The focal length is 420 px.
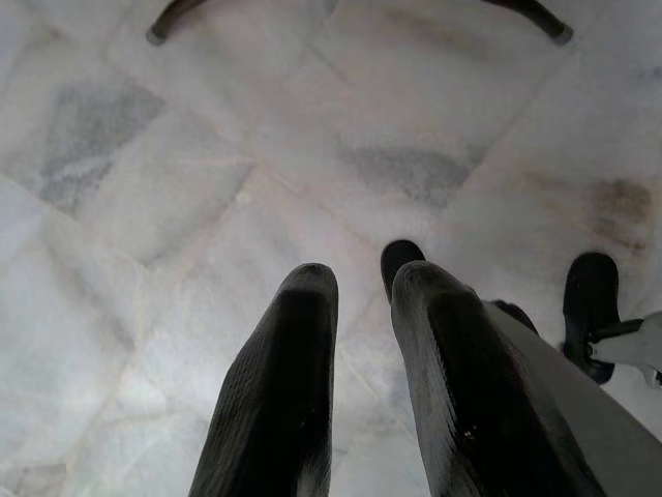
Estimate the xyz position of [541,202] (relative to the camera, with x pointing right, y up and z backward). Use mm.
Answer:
(314, 70, -638)

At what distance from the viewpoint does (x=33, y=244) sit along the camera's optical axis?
70.4cm

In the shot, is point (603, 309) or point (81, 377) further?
point (81, 377)

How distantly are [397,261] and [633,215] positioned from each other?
365 mm

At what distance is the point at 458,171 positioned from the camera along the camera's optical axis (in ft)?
2.11

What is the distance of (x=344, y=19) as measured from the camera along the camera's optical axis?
2.148ft

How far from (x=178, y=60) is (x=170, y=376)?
518mm

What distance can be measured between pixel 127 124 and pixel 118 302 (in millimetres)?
295

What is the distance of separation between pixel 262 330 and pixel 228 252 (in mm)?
622

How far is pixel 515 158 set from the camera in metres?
0.64

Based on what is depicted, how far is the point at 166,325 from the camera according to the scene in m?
0.69

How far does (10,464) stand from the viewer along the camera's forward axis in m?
0.72

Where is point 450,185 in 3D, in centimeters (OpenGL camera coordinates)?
(17.6, 9.6, -64.5)

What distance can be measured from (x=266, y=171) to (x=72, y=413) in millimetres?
526

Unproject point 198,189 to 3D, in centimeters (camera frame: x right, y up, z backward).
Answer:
(-22.4, 9.4, -67.7)

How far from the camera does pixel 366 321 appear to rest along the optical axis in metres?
0.66

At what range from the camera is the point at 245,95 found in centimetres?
66.9

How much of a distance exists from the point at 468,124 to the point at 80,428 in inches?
31.87

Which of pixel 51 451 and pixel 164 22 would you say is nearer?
pixel 164 22

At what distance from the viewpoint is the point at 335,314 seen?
9.1 cm
